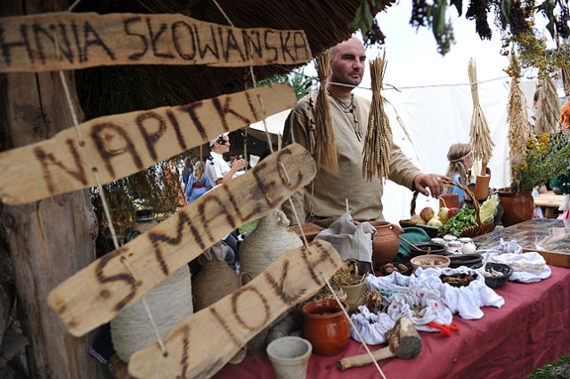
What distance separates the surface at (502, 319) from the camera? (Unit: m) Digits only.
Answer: 1.554
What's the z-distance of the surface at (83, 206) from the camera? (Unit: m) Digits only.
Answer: 1.231
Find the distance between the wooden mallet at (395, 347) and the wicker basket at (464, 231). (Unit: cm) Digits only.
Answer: 125.3
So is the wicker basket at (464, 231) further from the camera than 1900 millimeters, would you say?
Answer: yes
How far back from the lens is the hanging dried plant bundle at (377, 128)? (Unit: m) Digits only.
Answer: 2.107
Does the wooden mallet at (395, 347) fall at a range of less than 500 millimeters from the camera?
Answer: no
